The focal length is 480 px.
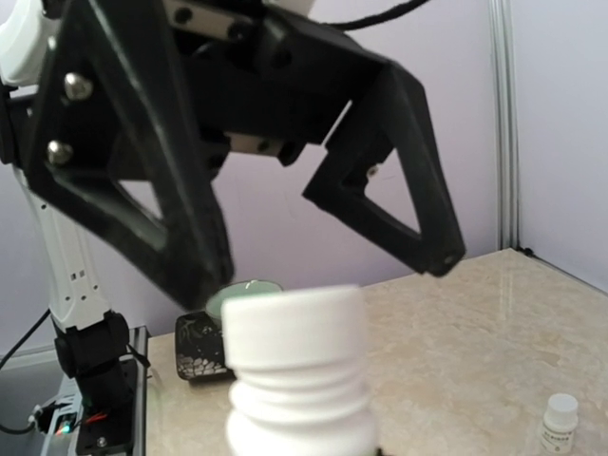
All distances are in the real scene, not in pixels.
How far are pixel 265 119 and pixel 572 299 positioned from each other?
701mm

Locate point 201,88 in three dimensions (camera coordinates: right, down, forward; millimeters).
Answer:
(-32, -46, 155)

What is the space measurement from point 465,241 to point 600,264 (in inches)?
10.94

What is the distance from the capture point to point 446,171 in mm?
901

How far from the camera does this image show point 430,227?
0.16 metres

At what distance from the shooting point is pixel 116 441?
0.52m

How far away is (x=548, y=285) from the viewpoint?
2.479 ft

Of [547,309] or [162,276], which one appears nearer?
[162,276]

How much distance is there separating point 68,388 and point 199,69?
2.154 ft

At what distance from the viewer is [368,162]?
0.20 meters

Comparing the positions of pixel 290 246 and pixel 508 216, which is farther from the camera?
pixel 508 216

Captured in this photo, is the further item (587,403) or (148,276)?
(587,403)

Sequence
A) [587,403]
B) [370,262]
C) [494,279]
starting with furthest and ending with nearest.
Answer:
[370,262], [494,279], [587,403]

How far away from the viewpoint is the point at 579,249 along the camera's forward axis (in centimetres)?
78.8

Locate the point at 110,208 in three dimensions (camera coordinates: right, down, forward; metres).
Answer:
(-0.046, -0.005, 0.114)

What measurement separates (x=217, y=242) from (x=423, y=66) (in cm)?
82.8

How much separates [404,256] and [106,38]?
0.12 meters

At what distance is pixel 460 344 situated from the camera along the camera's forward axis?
0.64 m

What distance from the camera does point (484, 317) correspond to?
69.8 cm

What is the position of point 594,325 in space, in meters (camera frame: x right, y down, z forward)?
(0.422, 0.139, 0.623)

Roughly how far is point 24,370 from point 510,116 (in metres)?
0.98

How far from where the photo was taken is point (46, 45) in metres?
0.32

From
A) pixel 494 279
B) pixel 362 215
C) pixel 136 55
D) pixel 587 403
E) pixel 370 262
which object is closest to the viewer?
pixel 136 55
